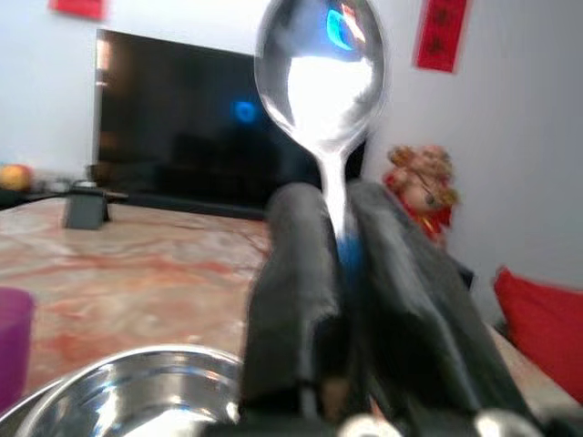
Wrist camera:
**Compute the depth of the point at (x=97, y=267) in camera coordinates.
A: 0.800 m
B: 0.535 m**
B

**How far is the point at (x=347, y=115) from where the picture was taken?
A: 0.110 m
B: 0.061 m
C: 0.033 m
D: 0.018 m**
A

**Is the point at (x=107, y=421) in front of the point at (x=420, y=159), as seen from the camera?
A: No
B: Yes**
B

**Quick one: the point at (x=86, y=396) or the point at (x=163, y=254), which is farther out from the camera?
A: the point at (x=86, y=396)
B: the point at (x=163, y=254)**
B

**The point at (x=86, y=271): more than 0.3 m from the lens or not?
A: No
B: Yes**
B

